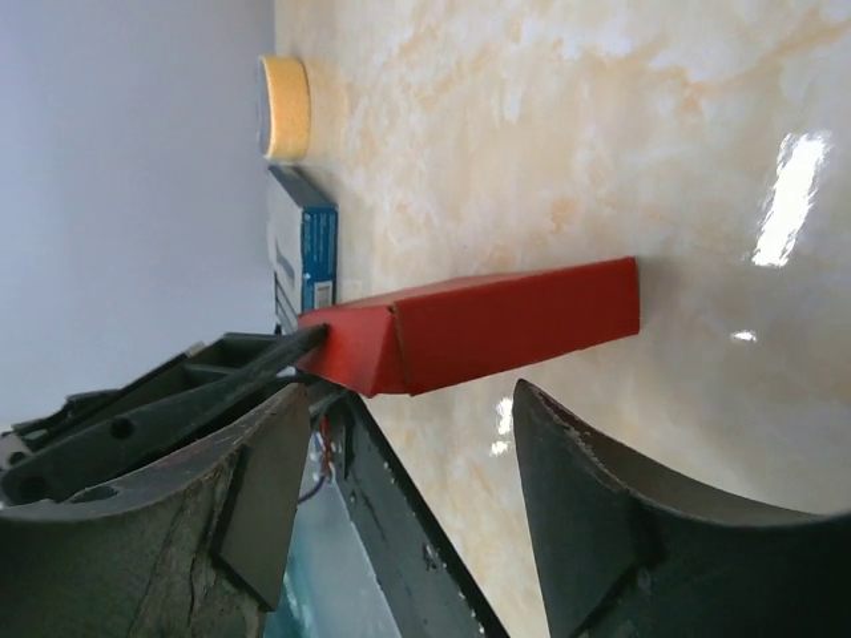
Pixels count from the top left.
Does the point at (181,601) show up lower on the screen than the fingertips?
Yes.
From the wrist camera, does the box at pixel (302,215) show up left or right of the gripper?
Left.
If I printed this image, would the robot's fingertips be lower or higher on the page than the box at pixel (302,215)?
Lower.
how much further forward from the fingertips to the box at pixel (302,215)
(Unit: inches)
10.9 inches.
